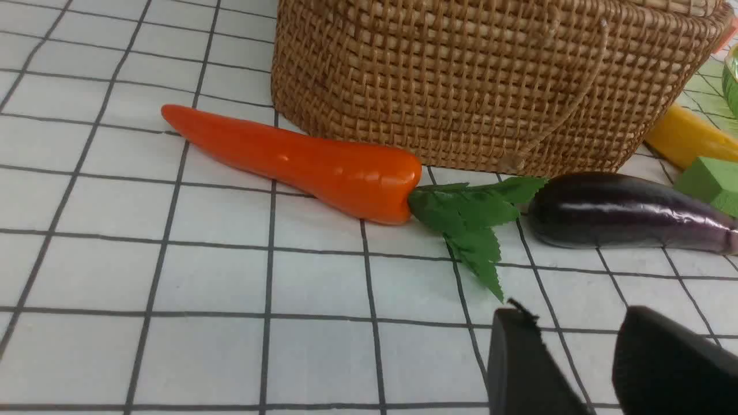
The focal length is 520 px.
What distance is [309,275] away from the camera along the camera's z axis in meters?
0.246

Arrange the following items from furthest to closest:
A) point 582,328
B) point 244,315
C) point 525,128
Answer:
1. point 525,128
2. point 582,328
3. point 244,315

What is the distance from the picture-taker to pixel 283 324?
0.735 ft

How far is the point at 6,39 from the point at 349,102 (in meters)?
0.218

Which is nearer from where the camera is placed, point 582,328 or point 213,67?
point 582,328

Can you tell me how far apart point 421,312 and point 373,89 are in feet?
0.405

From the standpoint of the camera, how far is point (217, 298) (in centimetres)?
22.5

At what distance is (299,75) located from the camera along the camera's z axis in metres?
0.309

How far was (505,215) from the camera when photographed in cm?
25.2

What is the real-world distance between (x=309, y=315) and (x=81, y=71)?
21.3 cm

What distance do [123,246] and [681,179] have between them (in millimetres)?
353

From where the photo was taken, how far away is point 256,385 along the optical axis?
0.662 ft

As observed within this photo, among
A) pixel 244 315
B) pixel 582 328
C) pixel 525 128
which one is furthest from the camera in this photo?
pixel 525 128

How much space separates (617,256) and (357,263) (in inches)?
6.37

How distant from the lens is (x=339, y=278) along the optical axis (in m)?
0.249

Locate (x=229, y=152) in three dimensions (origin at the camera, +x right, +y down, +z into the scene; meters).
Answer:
(-0.075, -0.032, 0.274)

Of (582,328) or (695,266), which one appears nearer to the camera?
(582,328)

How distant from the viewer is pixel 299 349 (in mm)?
217

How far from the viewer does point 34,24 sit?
337 mm

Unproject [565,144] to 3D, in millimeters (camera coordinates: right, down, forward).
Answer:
(122, -43, 330)

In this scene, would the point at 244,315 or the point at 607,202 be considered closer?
the point at 244,315

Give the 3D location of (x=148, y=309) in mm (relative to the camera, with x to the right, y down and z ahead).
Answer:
(-92, 39, 214)

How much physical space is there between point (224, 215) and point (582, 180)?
0.194 meters
